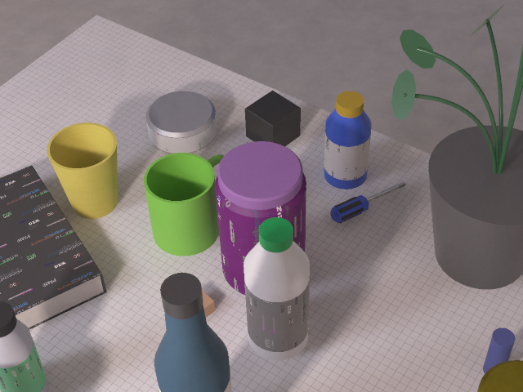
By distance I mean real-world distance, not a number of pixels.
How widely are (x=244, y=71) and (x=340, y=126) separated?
1289mm

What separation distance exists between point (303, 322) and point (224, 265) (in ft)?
0.386

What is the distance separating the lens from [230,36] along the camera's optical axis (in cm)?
233.4

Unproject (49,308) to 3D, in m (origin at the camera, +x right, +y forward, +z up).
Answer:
(-0.216, 0.904, -0.114)

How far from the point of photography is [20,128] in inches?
43.95

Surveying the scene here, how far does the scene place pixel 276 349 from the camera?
85.9cm

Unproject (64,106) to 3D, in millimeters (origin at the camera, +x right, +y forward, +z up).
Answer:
(-254, 1143, 115)

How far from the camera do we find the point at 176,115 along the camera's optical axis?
1.073m

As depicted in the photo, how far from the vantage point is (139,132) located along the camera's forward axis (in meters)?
1.105

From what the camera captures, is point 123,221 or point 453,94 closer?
point 123,221

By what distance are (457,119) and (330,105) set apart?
0.300m

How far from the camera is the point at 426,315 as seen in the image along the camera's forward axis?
35.62 inches

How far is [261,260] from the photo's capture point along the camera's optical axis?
787mm

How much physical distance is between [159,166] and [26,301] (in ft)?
0.648

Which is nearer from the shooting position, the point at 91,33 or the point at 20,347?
the point at 20,347

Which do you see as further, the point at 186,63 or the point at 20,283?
the point at 186,63

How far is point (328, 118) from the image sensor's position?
987 mm
